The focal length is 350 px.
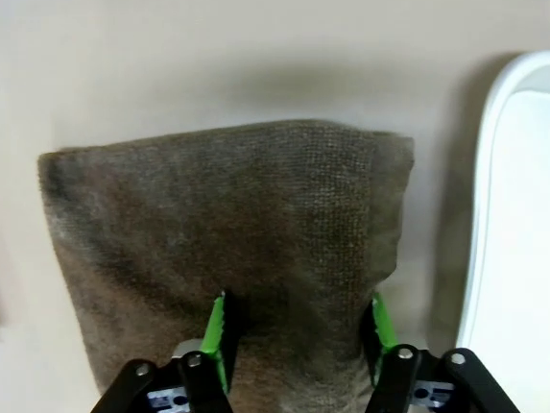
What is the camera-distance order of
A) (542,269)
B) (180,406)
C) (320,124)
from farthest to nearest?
(542,269) > (320,124) > (180,406)

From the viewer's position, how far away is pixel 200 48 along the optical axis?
5.38 inches

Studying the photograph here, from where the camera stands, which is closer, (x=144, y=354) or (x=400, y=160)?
(x=400, y=160)

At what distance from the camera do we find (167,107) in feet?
0.47

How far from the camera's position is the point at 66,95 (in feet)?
0.47

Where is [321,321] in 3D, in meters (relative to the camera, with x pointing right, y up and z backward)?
(0.018, -0.045, -0.131)

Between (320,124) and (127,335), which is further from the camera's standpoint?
(127,335)

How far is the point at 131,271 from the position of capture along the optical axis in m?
0.14

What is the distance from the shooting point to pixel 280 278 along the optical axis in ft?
0.45

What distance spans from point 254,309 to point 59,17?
0.17 m

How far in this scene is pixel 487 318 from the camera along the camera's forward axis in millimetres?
155

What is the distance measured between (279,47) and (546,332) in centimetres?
21.8

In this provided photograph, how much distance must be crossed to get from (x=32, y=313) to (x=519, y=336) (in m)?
0.29

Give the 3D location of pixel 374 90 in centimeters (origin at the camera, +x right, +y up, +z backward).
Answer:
(4.1, 4.8, -13.7)

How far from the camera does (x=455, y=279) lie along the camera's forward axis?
15.4cm

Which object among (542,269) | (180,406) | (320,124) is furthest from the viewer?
(542,269)

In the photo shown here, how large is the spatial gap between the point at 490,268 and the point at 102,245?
0.18 metres

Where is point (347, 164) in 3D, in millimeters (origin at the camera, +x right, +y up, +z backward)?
(25, 14, -118)

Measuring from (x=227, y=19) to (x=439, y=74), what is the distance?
3.71 inches

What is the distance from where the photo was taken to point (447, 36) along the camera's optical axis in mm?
130

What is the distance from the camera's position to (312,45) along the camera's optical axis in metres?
0.14

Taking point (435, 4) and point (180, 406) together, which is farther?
point (435, 4)

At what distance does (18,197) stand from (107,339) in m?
0.09
